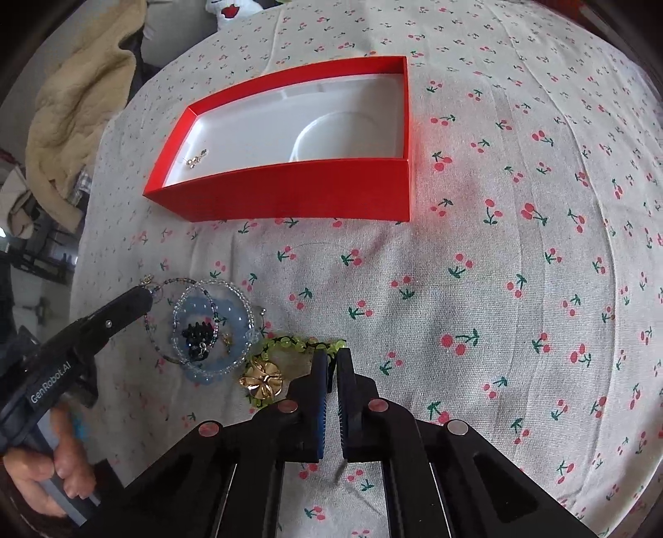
Query: Camera-to-pixel 475,257 range in m?
Result: 0.116 metres
Query: Given pixel 285,406 and pixel 287,178, return the one closer to the camera.
Result: pixel 285,406
Query: Tell me the distance between pixel 175,441 and pixel 198,241. I need it in m.
Result: 0.159 metres
Query: How far is pixel 198,241 from where the picture was taken in m?
Result: 0.177 metres
